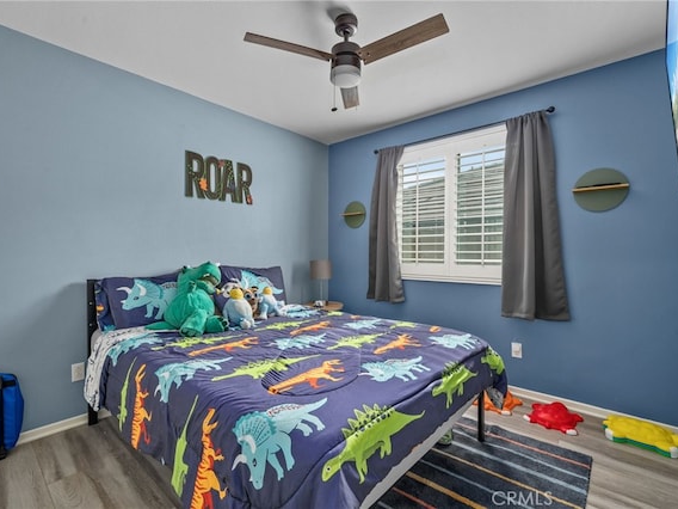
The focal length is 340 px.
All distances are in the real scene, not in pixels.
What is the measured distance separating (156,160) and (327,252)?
2268 millimetres

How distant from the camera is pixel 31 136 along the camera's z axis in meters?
2.15

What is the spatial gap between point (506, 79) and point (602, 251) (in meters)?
1.54

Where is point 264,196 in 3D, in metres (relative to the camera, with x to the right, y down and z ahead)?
(-0.81, -0.63, 3.64)

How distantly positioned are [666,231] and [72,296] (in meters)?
4.13

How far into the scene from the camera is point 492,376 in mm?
2139

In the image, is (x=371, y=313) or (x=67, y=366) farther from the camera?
(x=371, y=313)

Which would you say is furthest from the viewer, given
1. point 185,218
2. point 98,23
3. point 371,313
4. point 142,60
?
point 371,313

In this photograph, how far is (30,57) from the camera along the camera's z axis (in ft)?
7.05

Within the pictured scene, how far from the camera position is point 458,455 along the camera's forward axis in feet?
6.64

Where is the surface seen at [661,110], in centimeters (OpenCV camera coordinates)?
(221, -99, 241)

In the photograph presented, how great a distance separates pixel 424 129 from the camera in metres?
3.57

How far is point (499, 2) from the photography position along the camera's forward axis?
198 centimetres

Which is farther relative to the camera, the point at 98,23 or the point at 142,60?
the point at 142,60

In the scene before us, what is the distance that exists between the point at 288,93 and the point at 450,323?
2.64 meters

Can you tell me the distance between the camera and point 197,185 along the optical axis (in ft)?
10.0

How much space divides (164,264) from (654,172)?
373 cm

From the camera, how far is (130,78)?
2616 mm

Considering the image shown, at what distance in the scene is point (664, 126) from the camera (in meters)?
2.41

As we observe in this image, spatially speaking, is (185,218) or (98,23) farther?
(185,218)

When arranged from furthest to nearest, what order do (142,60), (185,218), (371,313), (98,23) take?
(371,313), (185,218), (142,60), (98,23)

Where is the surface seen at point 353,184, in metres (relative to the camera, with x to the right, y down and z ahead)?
(0.17, -0.85, 4.16)

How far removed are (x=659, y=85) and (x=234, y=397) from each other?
3318 millimetres
